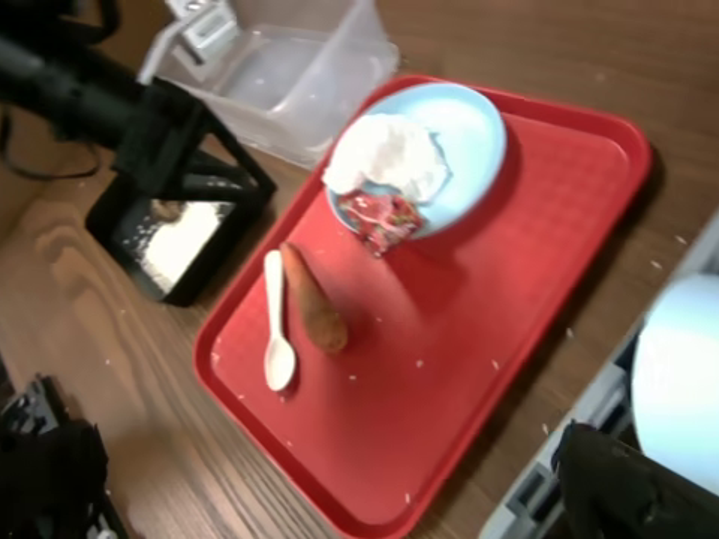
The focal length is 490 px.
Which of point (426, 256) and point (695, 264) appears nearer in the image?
point (695, 264)

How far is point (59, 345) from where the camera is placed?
654 mm

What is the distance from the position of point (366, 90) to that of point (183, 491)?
1.582 ft

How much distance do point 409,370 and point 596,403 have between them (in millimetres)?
177

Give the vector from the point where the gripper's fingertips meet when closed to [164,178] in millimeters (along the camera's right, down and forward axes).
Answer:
(-111, -89, 188)

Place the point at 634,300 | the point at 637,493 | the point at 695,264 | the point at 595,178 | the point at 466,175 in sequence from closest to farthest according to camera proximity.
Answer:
the point at 637,493 < the point at 695,264 < the point at 634,300 < the point at 595,178 < the point at 466,175

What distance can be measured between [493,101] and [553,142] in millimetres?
78

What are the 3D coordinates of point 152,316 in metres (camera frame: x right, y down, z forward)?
(-0.260, 0.059, 0.593)

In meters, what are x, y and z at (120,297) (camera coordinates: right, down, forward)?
(-0.324, 0.038, 0.636)

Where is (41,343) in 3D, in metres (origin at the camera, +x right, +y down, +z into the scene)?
(-0.463, 0.108, 0.674)

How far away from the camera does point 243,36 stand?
74.0 centimetres

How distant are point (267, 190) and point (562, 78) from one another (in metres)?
0.326

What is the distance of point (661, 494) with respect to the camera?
0.070 m

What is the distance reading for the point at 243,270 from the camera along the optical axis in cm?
52.9

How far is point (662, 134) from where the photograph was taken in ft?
1.353

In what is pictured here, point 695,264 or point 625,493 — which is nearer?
point 625,493

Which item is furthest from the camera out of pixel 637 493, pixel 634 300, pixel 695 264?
pixel 634 300

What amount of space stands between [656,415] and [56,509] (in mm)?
243

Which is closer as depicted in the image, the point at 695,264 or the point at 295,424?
the point at 695,264

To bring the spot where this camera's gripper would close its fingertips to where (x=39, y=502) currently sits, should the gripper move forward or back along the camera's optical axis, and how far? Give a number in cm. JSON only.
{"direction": "back", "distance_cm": 2.1}

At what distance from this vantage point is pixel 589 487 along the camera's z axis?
0.088 m

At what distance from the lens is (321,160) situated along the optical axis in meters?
0.548

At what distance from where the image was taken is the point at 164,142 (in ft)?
0.934

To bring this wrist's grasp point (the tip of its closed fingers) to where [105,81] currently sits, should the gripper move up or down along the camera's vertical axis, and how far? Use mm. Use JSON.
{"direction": "up", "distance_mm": 153}

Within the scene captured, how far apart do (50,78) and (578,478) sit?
0.332 m

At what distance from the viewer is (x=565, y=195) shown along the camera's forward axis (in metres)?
0.423

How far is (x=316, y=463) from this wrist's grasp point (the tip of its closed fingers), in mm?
350
